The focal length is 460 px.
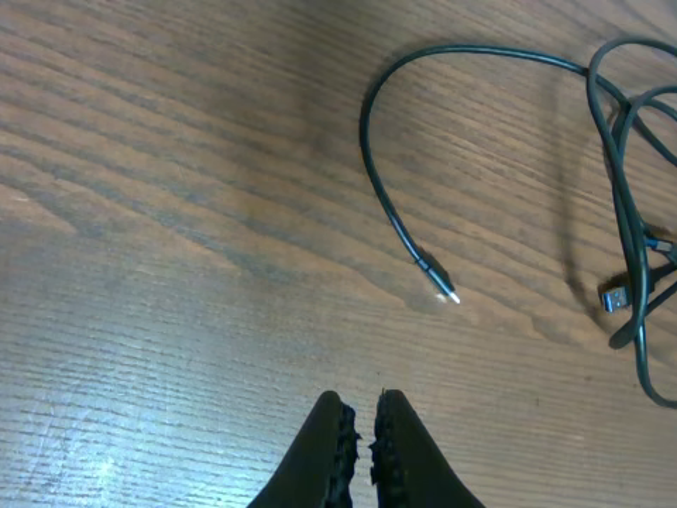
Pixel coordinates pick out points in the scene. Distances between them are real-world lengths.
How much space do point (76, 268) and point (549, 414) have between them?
10.30 inches

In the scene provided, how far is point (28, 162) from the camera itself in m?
0.203

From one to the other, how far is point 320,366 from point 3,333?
0.139 metres

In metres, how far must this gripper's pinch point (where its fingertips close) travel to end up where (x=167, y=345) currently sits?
0.146

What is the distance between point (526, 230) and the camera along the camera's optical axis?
26.1 centimetres

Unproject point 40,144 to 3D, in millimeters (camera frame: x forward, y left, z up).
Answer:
(204, 129, 47)

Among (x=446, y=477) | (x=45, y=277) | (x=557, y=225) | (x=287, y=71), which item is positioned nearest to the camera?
(x=446, y=477)

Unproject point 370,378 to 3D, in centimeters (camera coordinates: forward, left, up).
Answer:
(23.8, -1.7, -6.5)

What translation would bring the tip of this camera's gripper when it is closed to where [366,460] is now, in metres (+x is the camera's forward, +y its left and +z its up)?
(0.141, -0.011, -0.073)

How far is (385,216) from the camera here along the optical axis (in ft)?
0.790

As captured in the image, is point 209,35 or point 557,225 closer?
point 209,35

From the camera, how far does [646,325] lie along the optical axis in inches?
11.08

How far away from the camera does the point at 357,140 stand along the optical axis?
9.37 inches

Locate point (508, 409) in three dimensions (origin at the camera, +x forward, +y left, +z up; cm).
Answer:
(25.7, -9.8, -8.9)

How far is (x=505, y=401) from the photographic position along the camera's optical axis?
0.841ft

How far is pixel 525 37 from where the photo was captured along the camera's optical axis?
0.263 meters

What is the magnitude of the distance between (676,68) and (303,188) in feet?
0.871

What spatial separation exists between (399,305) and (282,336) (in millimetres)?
63

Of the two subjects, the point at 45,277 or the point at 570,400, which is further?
the point at 570,400

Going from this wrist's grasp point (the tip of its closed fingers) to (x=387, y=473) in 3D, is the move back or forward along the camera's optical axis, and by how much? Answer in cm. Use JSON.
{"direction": "back", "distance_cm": 2.5}

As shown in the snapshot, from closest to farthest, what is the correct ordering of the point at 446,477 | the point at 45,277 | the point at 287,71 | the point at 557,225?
the point at 446,477
the point at 45,277
the point at 287,71
the point at 557,225

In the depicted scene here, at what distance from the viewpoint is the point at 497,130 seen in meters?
0.258

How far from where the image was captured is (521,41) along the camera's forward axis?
0.861 feet

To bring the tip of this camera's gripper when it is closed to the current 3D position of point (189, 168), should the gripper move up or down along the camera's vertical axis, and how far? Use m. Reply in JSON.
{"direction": "up", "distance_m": 0.074}

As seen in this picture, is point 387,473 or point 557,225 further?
point 557,225

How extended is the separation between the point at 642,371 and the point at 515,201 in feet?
0.456

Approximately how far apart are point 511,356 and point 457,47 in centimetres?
17.7
